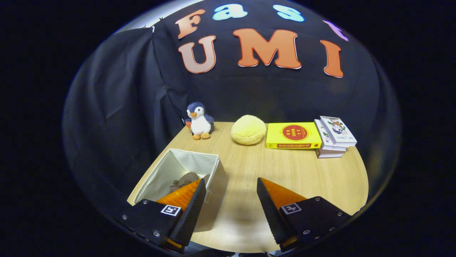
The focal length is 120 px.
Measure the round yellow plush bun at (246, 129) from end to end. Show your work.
True size ≈ 15.7 cm
Opposite edges: (235, 121), (261, 140)
Size in the image = √((261 - 235)² + (140 - 121)²) = 32 px
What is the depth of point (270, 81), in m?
0.576
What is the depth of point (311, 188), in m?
0.307
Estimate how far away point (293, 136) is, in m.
0.489
